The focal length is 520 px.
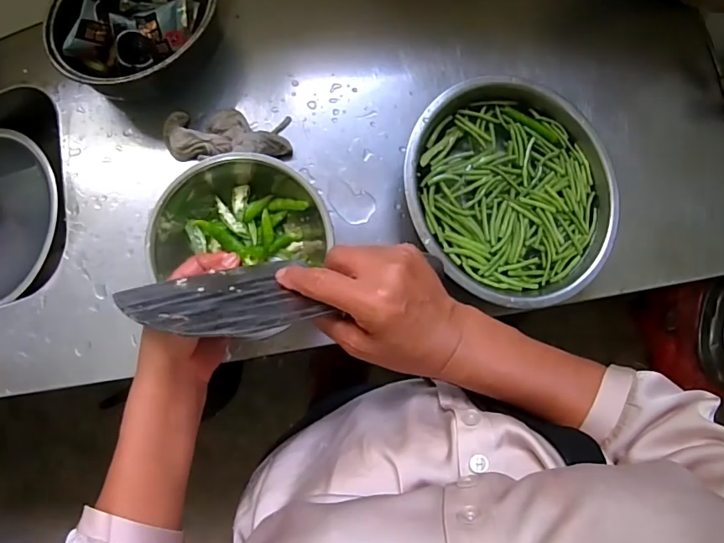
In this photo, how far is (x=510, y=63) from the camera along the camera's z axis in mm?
641

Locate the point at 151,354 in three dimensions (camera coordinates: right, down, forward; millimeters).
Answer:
(-157, 61, 361)

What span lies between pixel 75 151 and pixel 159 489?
44.9cm

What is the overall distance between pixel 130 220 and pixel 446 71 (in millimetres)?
439

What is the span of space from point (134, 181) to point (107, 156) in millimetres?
54

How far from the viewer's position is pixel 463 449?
29.8 centimetres

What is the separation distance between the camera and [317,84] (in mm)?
610

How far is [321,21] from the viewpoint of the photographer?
62.5 centimetres

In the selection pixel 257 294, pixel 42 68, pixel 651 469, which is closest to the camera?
pixel 651 469

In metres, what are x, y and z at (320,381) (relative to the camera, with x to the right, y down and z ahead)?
(-0.104, 0.277, 1.281)

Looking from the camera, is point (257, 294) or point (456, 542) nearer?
point (456, 542)

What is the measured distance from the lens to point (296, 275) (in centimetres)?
35.7

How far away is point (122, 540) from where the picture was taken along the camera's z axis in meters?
0.311

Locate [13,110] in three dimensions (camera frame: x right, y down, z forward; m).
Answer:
(-0.532, -0.271, 0.648)

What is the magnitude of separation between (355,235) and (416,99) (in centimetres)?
19.3

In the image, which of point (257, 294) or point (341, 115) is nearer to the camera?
point (257, 294)

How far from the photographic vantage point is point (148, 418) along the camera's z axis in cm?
34.7

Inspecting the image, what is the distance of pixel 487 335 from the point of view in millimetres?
366

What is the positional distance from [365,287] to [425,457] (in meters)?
0.113

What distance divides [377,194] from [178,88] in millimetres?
285

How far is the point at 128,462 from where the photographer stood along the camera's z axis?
337mm

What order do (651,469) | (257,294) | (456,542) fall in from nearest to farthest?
1. (456,542)
2. (651,469)
3. (257,294)
